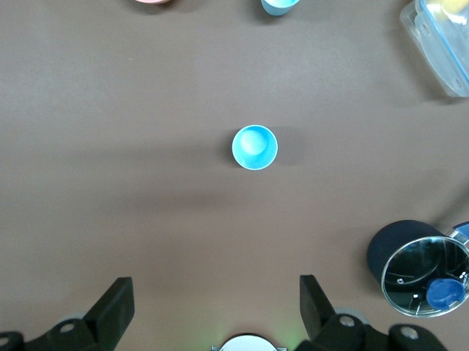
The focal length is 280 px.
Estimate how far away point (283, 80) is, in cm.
52.5
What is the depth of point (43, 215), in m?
0.613
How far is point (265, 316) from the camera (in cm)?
65.5
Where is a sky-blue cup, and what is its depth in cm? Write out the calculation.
Location: (254, 148)
Opposite edges: (232, 147), (277, 147)
Size in pixels = 277 − 232 = 45 px
Physical size ≈ 8.2 cm
Depth = focal length × physical size ÷ size in pixels = 280 × 8.2 ÷ 45 = 51.0 cm
